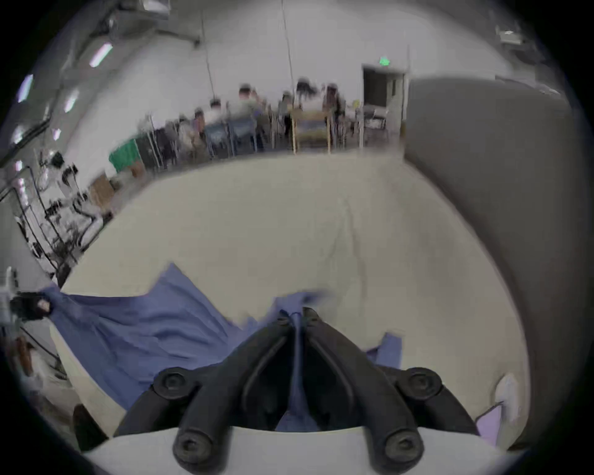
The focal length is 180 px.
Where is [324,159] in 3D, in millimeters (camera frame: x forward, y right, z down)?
(927, 154, -444)

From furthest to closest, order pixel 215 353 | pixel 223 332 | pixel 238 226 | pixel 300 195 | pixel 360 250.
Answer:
pixel 300 195, pixel 238 226, pixel 360 250, pixel 223 332, pixel 215 353

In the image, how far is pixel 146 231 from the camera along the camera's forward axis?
611mm

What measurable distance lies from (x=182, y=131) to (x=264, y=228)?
384.9 cm

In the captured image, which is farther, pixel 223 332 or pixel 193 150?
pixel 193 150

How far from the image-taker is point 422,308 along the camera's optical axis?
274 millimetres

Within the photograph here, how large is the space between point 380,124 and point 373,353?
4.400m

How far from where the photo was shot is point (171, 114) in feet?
14.338

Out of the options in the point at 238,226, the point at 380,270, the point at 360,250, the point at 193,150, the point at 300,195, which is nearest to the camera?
the point at 380,270

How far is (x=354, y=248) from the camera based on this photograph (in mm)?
413

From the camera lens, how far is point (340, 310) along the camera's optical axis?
0.306 meters

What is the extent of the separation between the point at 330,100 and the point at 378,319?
3465 millimetres

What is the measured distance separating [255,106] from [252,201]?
8.692 ft

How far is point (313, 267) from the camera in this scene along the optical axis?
38.8cm

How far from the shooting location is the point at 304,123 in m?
2.212

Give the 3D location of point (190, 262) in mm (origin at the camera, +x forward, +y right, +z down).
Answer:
(437, -300, 70)

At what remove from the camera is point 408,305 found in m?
0.286

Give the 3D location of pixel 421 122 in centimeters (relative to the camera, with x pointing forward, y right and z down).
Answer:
(61.6, 62.7, -58.0)

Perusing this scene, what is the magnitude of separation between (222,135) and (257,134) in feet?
2.239

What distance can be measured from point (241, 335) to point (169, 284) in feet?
0.836

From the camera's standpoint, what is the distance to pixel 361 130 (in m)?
2.312

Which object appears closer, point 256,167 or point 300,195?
point 300,195

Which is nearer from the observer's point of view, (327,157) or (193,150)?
(327,157)
